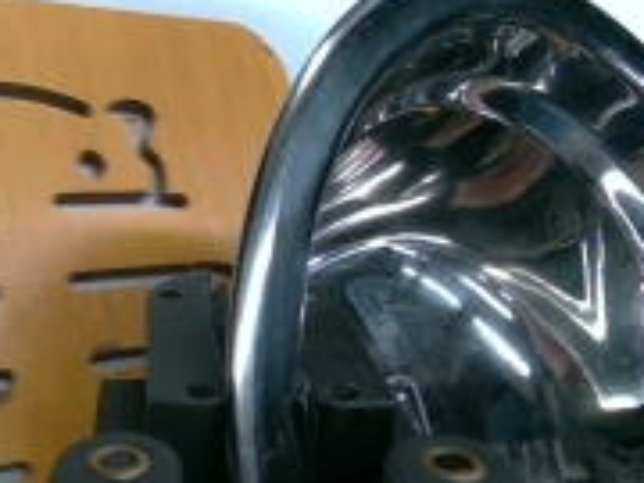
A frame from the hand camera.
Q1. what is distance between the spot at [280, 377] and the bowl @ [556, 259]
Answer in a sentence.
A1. That's roughly 11.7 cm.

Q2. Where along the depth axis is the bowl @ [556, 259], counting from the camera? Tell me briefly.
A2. Looks like 18.3 cm.

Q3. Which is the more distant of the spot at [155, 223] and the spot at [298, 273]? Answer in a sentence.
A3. The farther one is the spot at [155, 223].

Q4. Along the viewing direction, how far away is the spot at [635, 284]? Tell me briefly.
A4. Around 18.6 cm.

